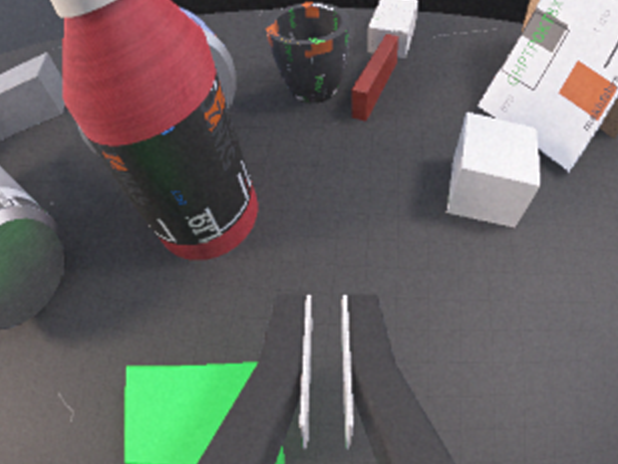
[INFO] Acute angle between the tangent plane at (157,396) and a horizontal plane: 0 deg
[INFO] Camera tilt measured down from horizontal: 59 deg
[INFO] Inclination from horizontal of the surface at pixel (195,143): 90 deg
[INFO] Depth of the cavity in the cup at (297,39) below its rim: 0.046 m
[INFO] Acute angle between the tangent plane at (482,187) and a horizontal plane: 90 deg
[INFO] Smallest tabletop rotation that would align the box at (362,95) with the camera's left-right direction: 65 deg
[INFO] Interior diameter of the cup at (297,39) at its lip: 0.037 m
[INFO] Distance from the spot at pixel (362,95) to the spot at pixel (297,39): 0.059 m
